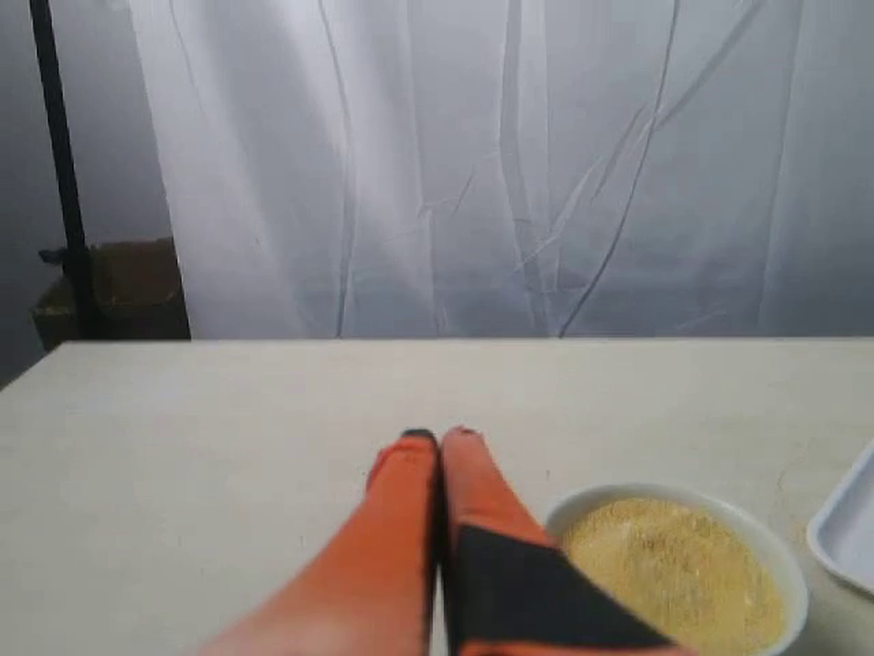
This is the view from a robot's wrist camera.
If the bowl seen at (774,556) were dragged vertically to the bottom of the photo, would the bottom-right quarter contain it?
=> Yes
If each half of the frame held a separate inventory, which half's inventory, left or right, would be missing the grain seen at (660,554)?
=> Left
